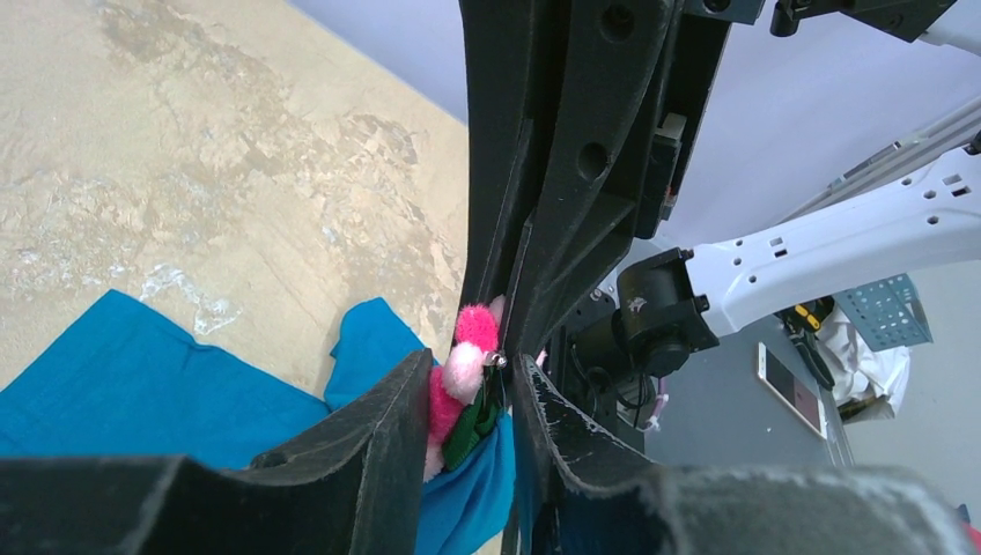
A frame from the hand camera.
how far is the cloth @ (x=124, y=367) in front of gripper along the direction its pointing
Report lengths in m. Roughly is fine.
0.07
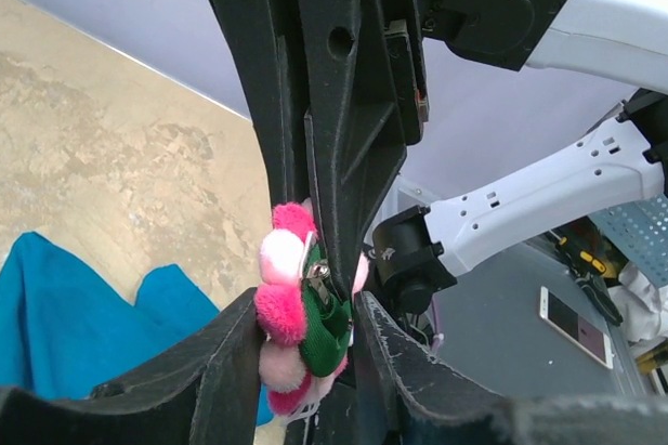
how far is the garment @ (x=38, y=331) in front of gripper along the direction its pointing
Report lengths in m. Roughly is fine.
0.07
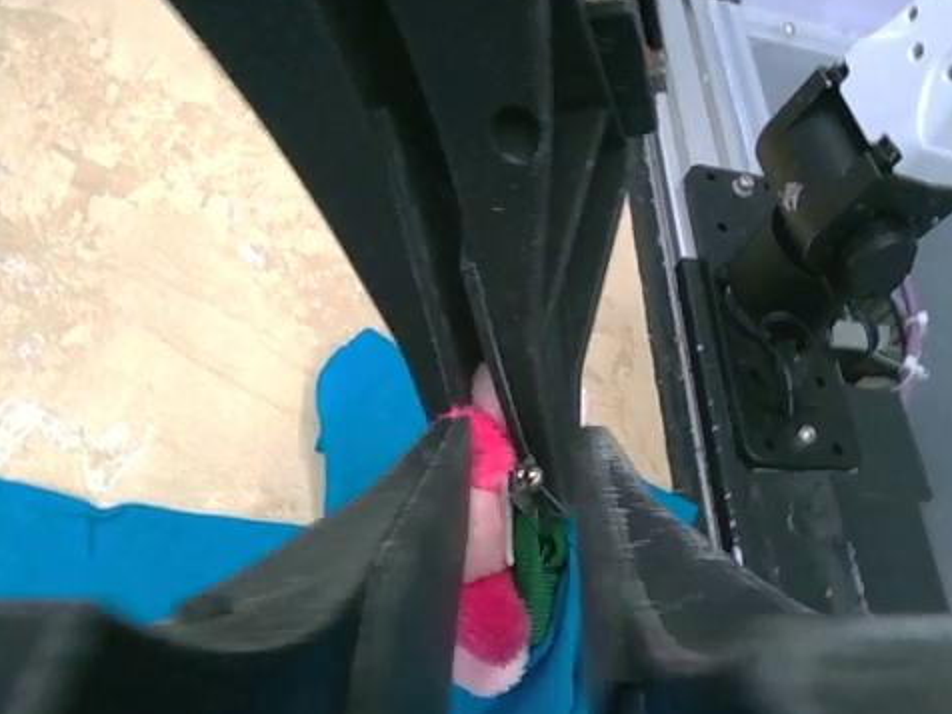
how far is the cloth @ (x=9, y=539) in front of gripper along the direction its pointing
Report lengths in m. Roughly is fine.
0.06
